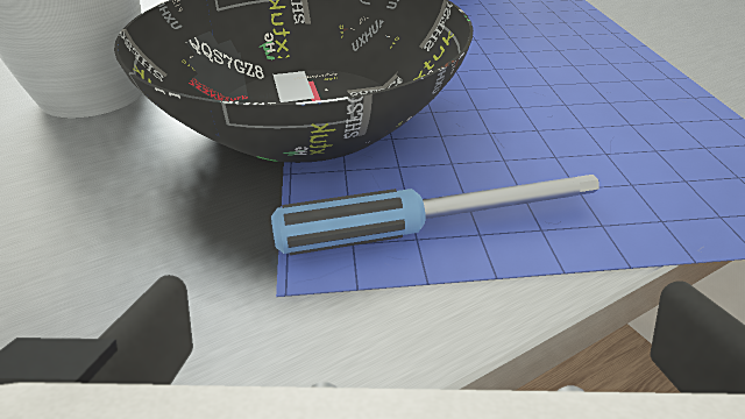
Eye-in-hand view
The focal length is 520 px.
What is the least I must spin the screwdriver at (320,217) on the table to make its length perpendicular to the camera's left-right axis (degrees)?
78 degrees
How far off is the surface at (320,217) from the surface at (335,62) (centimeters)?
17.6 cm
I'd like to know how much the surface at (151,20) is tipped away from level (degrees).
76 degrees
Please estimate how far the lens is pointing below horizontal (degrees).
39 degrees
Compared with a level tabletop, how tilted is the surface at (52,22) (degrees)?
83 degrees
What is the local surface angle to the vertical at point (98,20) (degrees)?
8 degrees
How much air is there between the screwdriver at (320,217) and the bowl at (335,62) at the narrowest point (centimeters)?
2.9 cm
